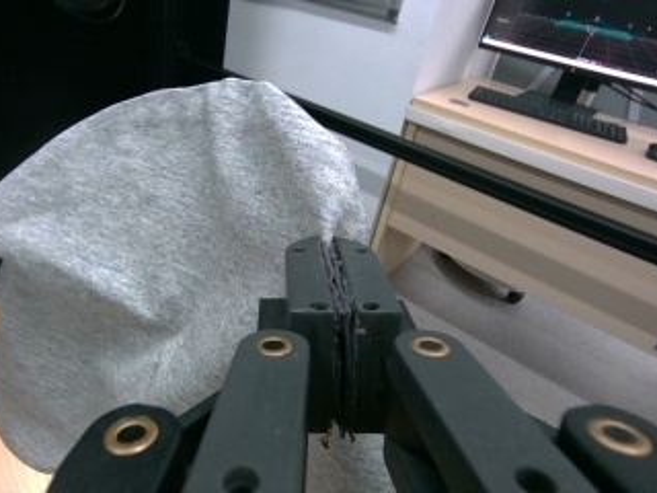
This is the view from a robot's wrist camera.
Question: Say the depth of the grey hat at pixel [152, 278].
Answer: The grey hat at pixel [152, 278] appears at a camera distance of 17.5 centimetres.

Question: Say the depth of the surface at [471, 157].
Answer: The surface at [471, 157] appears at a camera distance of 123.5 centimetres.

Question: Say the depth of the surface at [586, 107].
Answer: The surface at [586, 107] appears at a camera distance of 149.8 centimetres.

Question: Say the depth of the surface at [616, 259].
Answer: The surface at [616, 259] appears at a camera distance of 117.0 centimetres.

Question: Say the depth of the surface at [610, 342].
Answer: The surface at [610, 342] appears at a camera distance of 174.0 centimetres.

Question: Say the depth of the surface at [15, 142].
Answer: The surface at [15, 142] appears at a camera distance of 115.9 centimetres.

